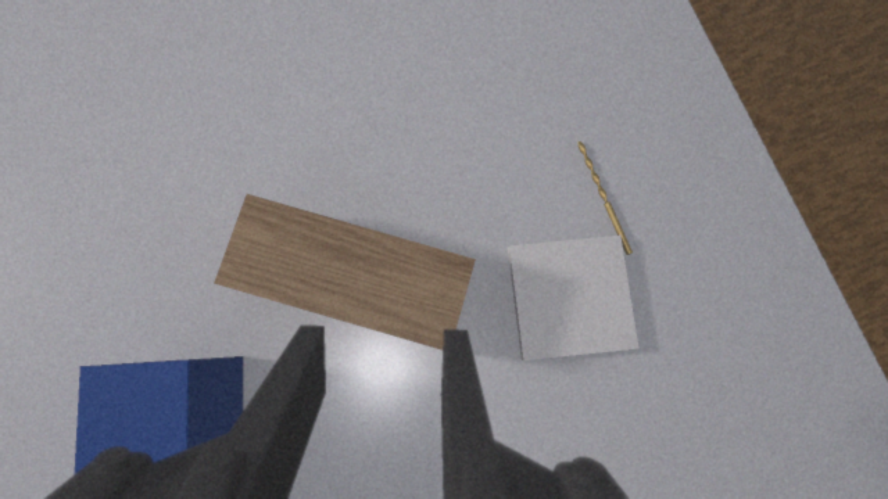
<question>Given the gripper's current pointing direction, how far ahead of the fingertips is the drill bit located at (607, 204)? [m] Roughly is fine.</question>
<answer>Approx. 0.14 m</answer>
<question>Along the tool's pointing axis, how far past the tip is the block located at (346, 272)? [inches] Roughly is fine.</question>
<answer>Approx. 4 in</answer>
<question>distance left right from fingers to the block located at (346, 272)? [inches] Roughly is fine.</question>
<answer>Left by 1 in</answer>
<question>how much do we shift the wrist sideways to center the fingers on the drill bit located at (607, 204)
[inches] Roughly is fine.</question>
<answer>Right by 4 in</answer>
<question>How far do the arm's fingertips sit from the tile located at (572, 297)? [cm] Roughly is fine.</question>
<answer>Approx. 15 cm</answer>
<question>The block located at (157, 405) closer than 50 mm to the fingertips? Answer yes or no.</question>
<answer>No</answer>
